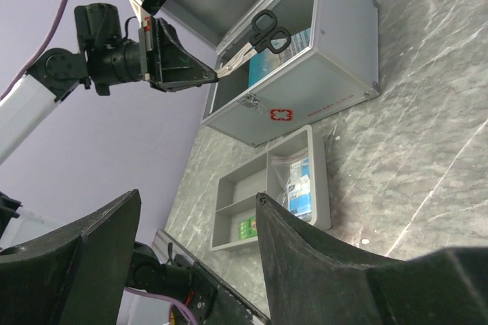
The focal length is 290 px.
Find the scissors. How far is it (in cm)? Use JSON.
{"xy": [262, 36], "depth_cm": 39.3}
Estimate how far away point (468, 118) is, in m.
0.265
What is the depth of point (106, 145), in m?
0.793
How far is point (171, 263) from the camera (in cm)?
66.2
